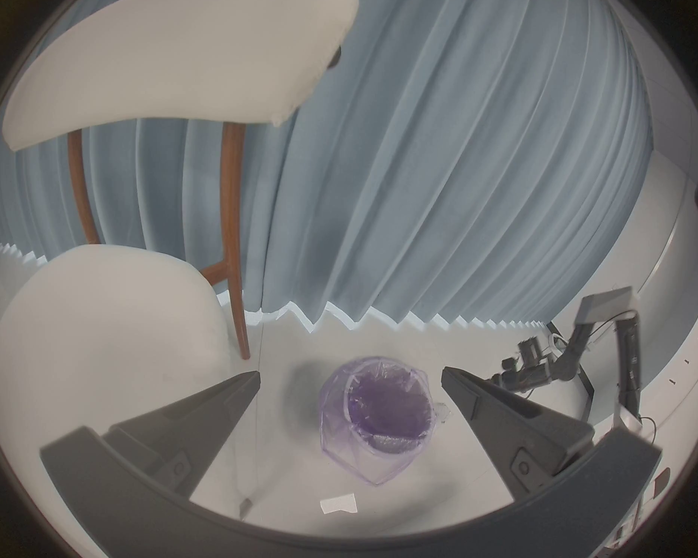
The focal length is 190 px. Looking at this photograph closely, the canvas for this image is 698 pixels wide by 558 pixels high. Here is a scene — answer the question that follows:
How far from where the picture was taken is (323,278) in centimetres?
60.1

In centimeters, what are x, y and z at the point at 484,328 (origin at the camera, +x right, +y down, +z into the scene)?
(93.2, 34.2, 115.3)

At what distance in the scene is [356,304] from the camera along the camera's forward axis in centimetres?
74.4

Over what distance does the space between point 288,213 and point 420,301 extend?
2.302 ft

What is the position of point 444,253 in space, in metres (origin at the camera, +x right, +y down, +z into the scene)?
(0.336, -0.090, 0.634)

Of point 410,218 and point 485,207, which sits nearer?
point 410,218

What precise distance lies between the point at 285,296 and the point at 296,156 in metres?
0.480

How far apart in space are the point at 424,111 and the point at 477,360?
3.734 ft

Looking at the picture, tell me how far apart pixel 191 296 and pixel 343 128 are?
469 mm

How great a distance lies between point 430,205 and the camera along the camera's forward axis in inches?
19.15

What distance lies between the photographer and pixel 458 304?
35.84 inches

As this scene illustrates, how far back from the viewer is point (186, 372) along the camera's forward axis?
12.7 cm

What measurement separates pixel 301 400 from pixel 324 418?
22.0cm

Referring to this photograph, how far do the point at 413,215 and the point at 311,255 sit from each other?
12.97 inches

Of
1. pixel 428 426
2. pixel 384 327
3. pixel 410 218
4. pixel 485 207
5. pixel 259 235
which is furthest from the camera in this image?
pixel 384 327

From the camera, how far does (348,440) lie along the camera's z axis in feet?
0.960

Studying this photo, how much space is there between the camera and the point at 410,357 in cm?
78.3

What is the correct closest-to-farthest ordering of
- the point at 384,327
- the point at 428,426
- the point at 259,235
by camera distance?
the point at 428,426 < the point at 259,235 < the point at 384,327

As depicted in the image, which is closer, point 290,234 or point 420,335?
point 290,234

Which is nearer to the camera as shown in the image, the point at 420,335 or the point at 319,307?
the point at 319,307

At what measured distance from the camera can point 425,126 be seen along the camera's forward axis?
398 millimetres

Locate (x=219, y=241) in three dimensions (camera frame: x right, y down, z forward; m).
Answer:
(-0.364, -0.105, 0.475)

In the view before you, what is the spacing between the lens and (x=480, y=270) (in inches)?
30.77
